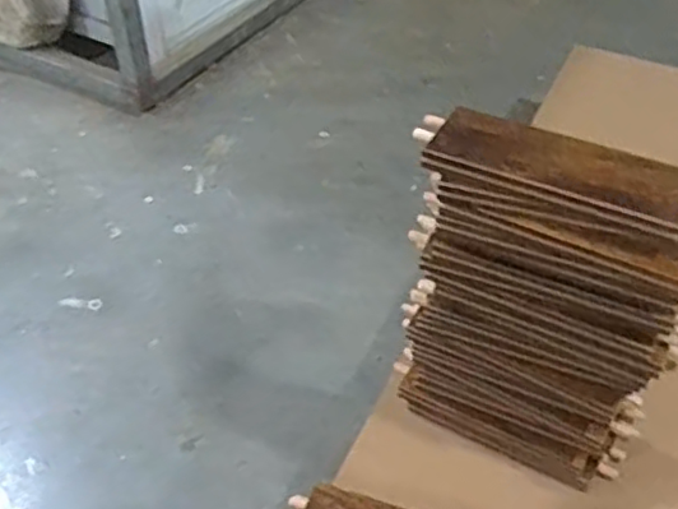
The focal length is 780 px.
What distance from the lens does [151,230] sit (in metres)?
1.123

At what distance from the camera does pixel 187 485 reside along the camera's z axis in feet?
2.802

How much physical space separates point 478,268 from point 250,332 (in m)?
0.459

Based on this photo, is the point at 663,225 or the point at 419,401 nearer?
the point at 663,225

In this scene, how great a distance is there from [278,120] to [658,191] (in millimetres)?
877

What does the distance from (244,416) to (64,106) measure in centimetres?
69.2

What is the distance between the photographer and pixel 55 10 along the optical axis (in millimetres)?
1342

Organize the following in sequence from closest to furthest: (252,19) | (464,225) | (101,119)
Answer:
(464,225), (101,119), (252,19)

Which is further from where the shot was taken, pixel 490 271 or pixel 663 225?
pixel 490 271

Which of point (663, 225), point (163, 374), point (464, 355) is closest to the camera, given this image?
point (663, 225)

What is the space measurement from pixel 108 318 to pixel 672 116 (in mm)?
769

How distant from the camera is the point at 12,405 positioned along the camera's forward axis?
3.012ft

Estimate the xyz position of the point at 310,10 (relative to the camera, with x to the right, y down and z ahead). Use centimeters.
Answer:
(-5.7, -48.8, 154.6)

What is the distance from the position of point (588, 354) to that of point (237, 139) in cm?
81.4

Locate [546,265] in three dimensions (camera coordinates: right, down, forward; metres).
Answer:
(0.146, 0.008, 0.544)

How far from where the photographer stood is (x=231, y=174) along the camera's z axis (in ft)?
3.955

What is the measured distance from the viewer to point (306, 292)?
3.311 ft

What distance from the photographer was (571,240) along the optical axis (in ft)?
1.698

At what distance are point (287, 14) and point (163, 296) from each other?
73.3 cm

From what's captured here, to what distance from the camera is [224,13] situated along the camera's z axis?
143.2 cm

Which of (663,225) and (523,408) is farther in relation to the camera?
(523,408)

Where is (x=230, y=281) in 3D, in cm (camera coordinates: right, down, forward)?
(-14.5, 3.6, 104.1)

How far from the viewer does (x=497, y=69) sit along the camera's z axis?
4.667ft
